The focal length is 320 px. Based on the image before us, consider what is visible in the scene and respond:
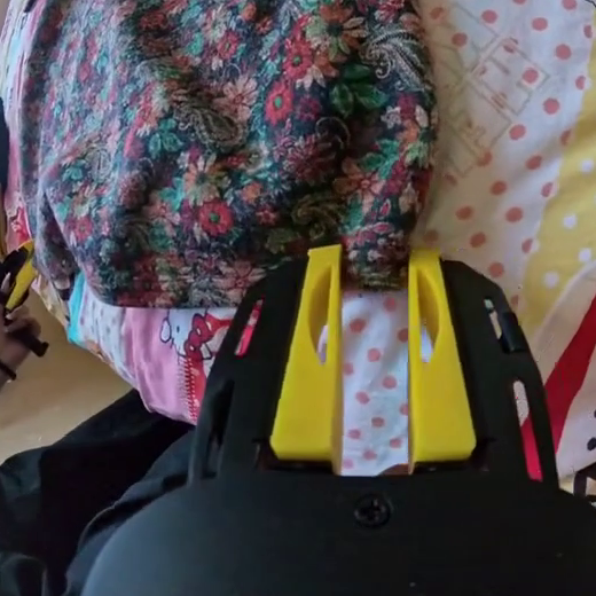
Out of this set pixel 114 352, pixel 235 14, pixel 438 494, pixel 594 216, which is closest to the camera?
pixel 438 494

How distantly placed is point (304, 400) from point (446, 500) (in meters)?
0.037

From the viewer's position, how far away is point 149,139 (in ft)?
0.580

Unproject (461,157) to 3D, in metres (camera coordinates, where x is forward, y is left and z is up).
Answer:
(0.117, -0.069, 0.061)

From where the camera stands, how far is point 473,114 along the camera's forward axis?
108mm

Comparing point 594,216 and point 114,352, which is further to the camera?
point 114,352

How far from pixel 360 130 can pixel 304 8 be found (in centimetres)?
7.4

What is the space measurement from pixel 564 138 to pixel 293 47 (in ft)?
0.443

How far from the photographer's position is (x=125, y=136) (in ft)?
0.636

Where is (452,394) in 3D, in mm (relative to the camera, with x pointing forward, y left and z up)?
(66, -34, -23)

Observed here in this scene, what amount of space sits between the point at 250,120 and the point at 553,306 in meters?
0.182

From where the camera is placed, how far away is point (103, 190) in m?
0.210

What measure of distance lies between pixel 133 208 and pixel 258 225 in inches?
3.79

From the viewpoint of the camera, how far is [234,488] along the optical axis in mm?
54

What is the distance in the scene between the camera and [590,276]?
10.2 cm

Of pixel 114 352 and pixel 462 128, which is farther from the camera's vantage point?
pixel 114 352

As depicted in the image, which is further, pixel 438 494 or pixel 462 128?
pixel 462 128

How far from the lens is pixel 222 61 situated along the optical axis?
0.163 meters

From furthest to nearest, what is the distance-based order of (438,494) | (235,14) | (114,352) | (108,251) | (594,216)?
(114,352) > (108,251) > (235,14) > (594,216) > (438,494)

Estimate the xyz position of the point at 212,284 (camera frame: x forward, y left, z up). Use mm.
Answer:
(191, 51, 7)

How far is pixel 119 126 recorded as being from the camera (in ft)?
0.659

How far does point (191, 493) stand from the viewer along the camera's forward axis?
55 millimetres

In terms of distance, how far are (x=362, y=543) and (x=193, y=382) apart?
8.36 inches
